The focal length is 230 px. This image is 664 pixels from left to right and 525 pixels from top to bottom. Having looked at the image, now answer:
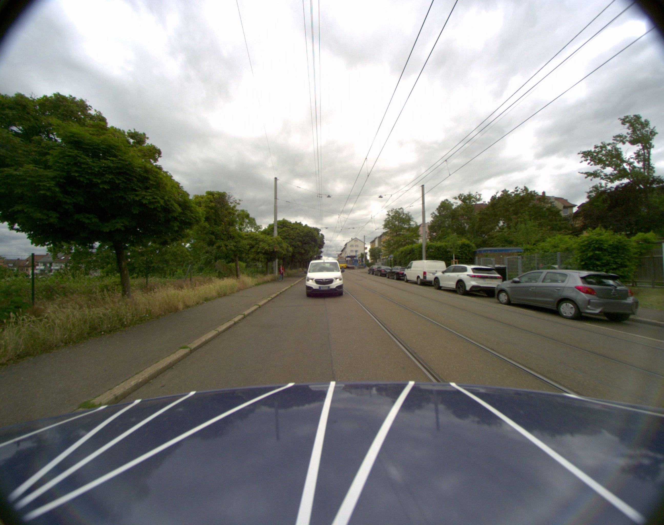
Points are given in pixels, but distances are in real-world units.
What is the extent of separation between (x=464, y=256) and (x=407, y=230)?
56.6 feet

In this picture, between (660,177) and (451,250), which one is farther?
(660,177)

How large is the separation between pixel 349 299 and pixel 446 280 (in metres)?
6.37

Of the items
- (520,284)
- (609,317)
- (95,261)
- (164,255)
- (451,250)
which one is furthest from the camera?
(451,250)

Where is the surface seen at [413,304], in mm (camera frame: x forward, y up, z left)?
(9866, -1662, -3401)

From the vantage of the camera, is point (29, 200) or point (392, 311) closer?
point (29, 200)

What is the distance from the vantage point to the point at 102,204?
17.7 feet

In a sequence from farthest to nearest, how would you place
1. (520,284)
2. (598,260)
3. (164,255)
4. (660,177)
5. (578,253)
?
(660,177) > (164,255) > (578,253) > (598,260) > (520,284)

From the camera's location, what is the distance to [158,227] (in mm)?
5739

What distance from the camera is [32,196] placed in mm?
3985

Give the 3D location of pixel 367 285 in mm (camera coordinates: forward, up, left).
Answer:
(18999, -1625, -2825)

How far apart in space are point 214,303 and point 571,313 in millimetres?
12377

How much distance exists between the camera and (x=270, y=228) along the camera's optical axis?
29.9 m

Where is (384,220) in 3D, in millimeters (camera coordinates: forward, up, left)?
(43490, 8224, -9497)

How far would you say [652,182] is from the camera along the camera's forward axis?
36576mm

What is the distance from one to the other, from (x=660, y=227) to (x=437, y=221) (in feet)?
120

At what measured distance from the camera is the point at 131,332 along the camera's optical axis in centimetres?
560

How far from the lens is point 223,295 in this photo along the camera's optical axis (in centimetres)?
1083

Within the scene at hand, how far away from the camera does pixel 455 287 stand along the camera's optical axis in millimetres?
12711

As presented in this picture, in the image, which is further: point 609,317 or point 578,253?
point 578,253

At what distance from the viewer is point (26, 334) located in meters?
3.94

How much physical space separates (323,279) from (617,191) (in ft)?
186

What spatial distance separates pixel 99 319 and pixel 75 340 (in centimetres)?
79
